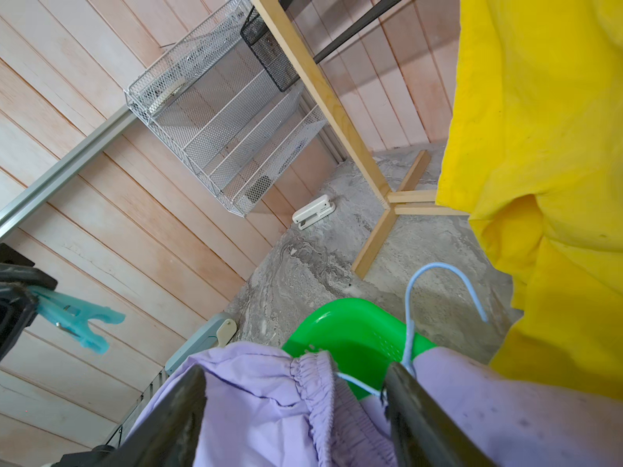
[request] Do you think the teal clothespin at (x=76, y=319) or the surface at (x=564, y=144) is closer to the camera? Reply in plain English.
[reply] Out of the teal clothespin at (x=76, y=319) and the surface at (x=564, y=144), closest to the camera is the teal clothespin at (x=76, y=319).
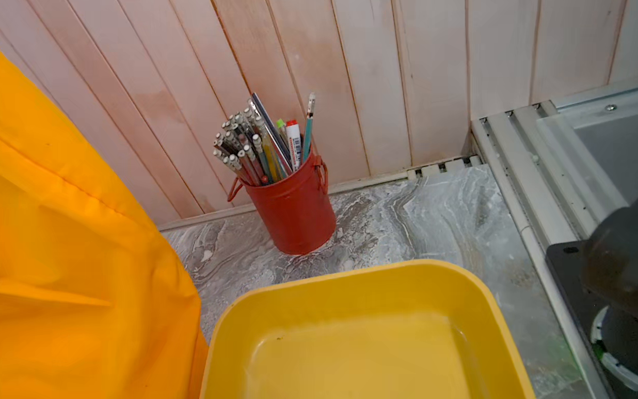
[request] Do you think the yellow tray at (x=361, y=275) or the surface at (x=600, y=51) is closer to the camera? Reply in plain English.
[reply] Out of the yellow tray at (x=361, y=275) and the surface at (x=600, y=51), closest to the camera is the yellow tray at (x=361, y=275).
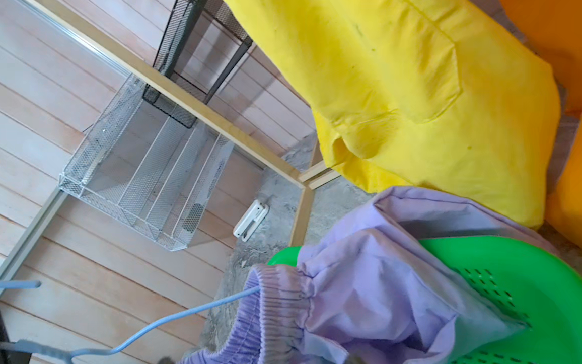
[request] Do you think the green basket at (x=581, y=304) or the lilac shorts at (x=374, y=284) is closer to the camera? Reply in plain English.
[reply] Out of the green basket at (x=581, y=304) and the lilac shorts at (x=374, y=284), closest to the camera is the green basket.
